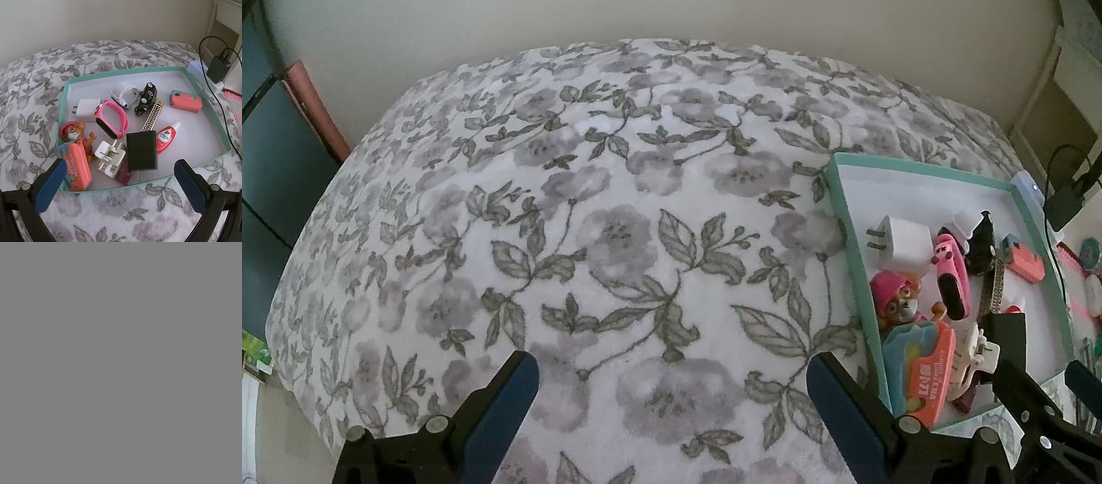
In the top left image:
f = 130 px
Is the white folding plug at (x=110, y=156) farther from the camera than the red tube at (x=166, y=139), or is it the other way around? red tube
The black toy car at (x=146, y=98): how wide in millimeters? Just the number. 29
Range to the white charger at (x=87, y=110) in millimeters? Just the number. 221
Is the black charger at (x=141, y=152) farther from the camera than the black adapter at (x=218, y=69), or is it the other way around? black adapter
